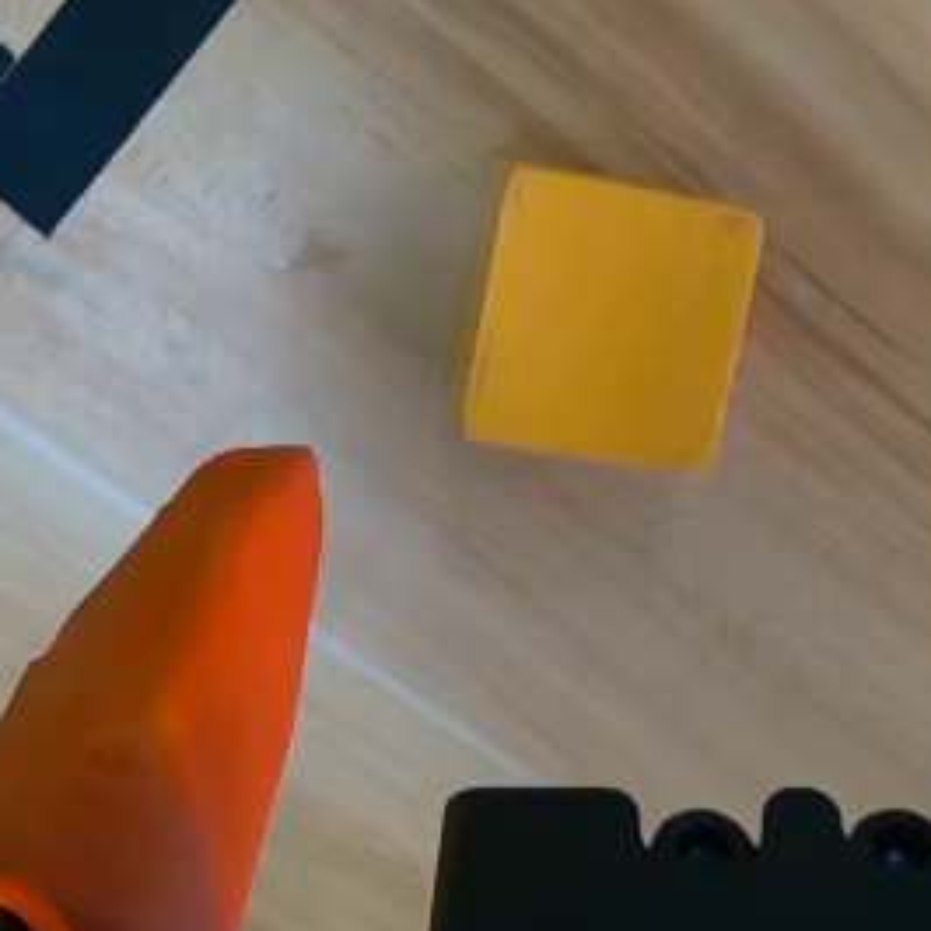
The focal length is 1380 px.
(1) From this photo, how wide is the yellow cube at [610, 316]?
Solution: 4 cm.
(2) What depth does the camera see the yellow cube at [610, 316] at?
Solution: 20 cm.
